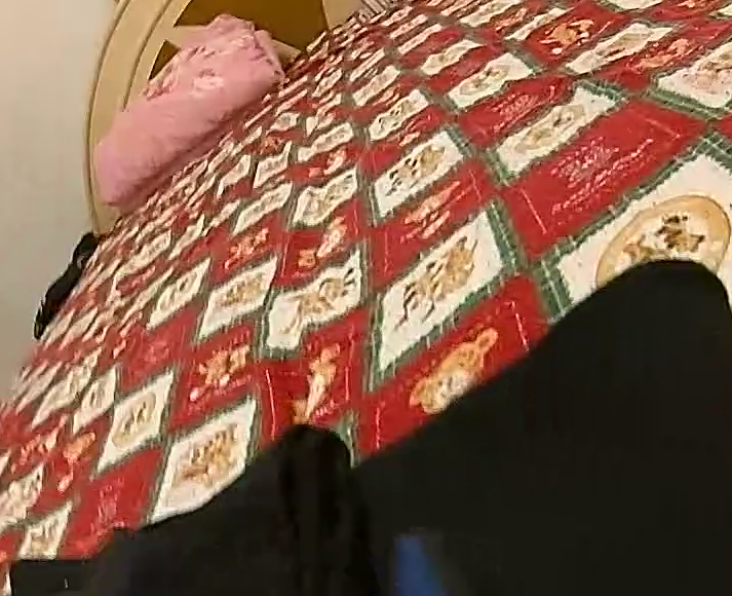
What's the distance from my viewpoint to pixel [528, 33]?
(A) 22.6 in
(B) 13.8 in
(A) 22.6 in
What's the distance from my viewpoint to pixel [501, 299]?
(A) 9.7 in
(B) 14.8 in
(A) 9.7 in
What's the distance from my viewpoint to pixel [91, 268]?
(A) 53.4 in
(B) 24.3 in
(A) 53.4 in
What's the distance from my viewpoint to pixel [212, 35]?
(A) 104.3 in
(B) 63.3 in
(B) 63.3 in
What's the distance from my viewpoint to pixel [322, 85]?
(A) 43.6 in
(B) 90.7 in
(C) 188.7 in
(A) 43.6 in
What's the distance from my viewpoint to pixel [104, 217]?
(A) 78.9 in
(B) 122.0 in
(A) 78.9 in
